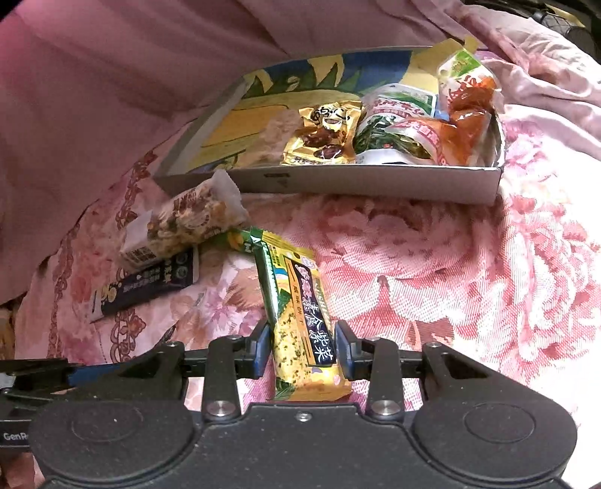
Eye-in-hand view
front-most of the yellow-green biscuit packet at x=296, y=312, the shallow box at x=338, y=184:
the yellow-green biscuit packet
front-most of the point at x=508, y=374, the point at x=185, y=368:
the point at x=185, y=368
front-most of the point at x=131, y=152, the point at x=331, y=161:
the point at x=331, y=161
